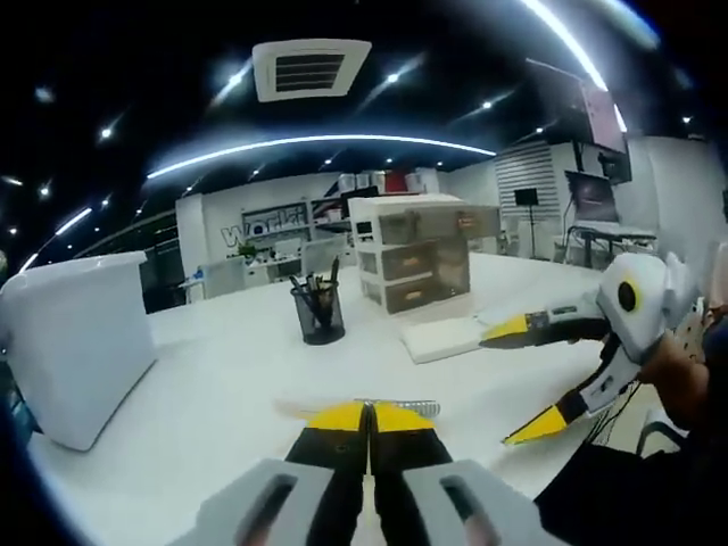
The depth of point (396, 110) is 112.6 in.
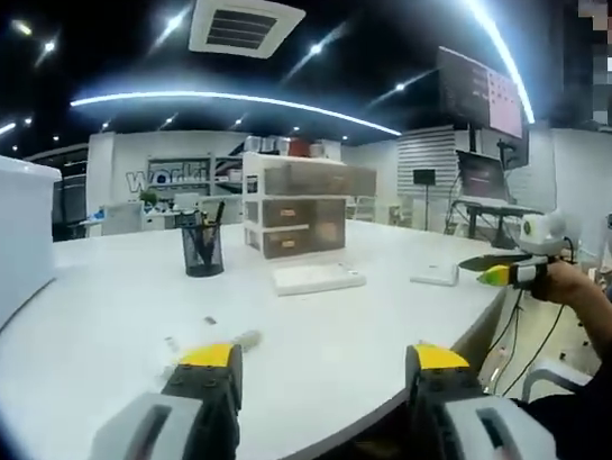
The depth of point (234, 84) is 123.6 in.
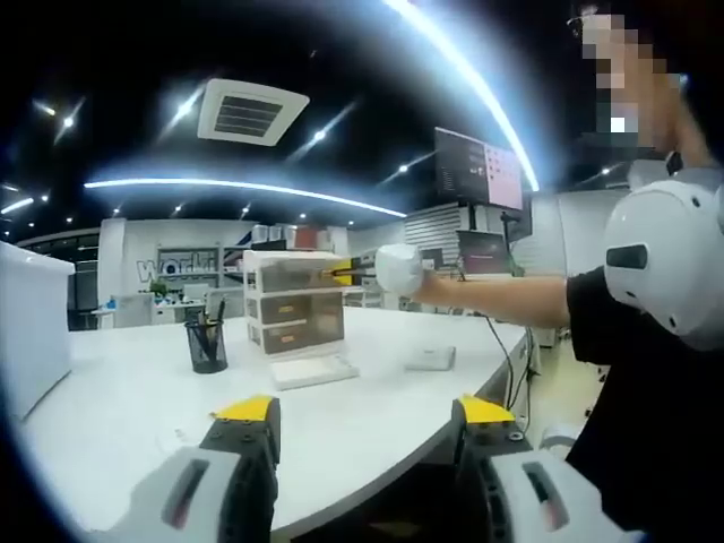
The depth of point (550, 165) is 111.1 in.
